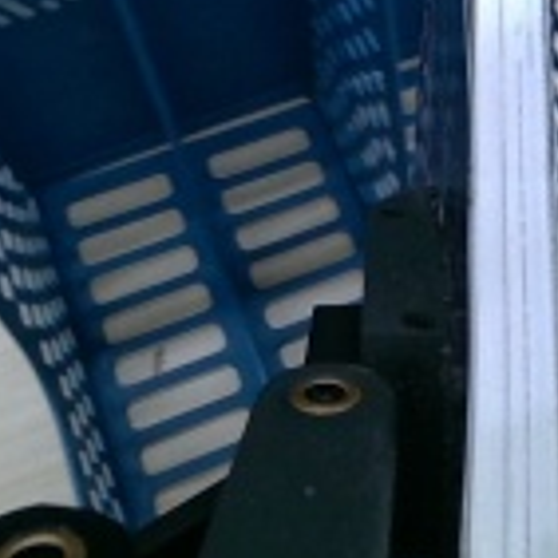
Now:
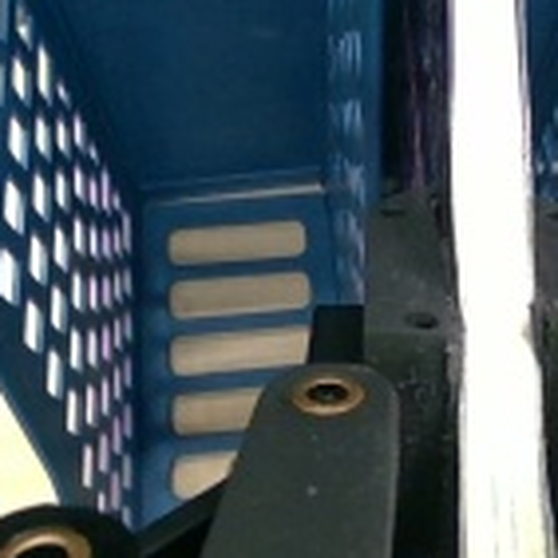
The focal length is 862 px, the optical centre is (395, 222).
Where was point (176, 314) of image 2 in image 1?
[86, 261]
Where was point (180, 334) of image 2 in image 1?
[94, 275]
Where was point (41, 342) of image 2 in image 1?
out of view
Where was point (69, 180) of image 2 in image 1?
out of view
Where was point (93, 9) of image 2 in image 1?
out of view
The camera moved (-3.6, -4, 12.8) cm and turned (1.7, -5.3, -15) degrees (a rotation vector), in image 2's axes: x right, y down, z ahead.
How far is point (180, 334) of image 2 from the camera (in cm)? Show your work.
Same point in image 1: (94, 275)
Lens distortion: small
Corrected for the turn = (94, 275) rotated by (-1.7, 5.3, 15) degrees = (173, 231)
Shift in y = 231 − 334 = -103 px
Pixels from centre = 231 − 222 = 9 px
Depth = (focal length × move down − pixels from centre × move ahead) / shift = (862 × (-4) − 9 × 12.8) / (-103) = (-3448 − 115.2) / (-103) = -3563.2 / (-103) = 34.6 cm
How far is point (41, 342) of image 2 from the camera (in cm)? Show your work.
Same point in image 1: out of view, so can't triangulate
Estimated depth ≈ 21.8 cm
